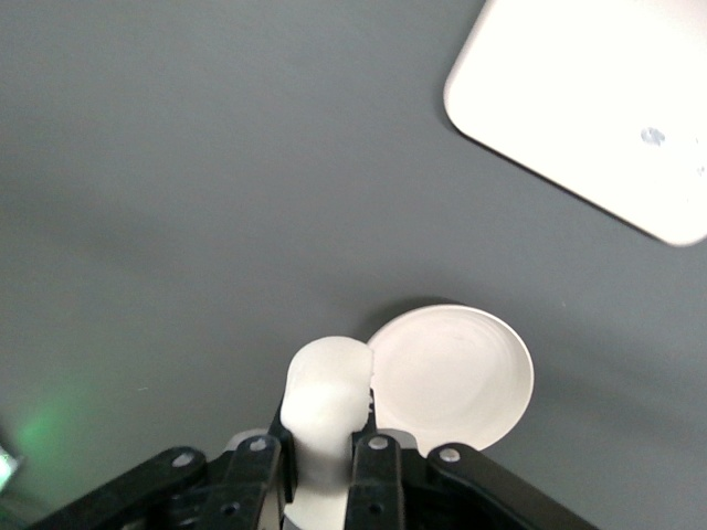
[request] depth from camera for the bun at (323,415)
[A] 18.9 centimeters [B] 12.6 centimeters
[reply] B
[request] Which one's further back, the spot at (428,62) or the spot at (650,293)?
[A] the spot at (650,293) [B] the spot at (428,62)
[reply] A
[request] Report the depth value at the spot at (544,224).
[A] 43.7 centimeters [B] 23.6 centimeters [C] 81.1 centimeters
[reply] A
[request] How far does the camera sit from the spot at (476,318)?
[A] 99.0 centimeters [B] 212.9 centimeters [C] 21.4 centimeters [D] 46.1 centimeters
[reply] D
[request] How far does the spot at (270,117) lie from the point of view of this shot?
[A] 64.3 centimeters [B] 40.7 centimeters
[reply] B
[request] How far off is the spot at (296,306) from whoever took this picture?
[A] 73.6 centimeters [B] 18.9 centimeters [C] 46.8 centimeters [D] 29.7 centimeters
[reply] C
